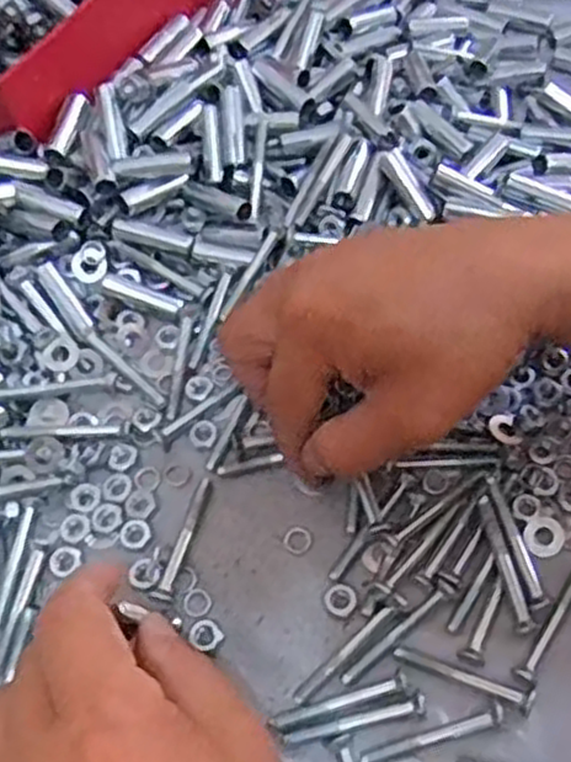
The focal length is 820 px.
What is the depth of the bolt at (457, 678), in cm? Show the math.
Edge pixels: (392, 654), (533, 703)
Actual span ≈ 5.8 cm
Span in pixels = √((533 − 392)² + (703 − 654)²) = 149 px
Distance = focal length × actual span ÷ span in pixels = 820 × 5.8 ÷ 149 = 31.9 cm
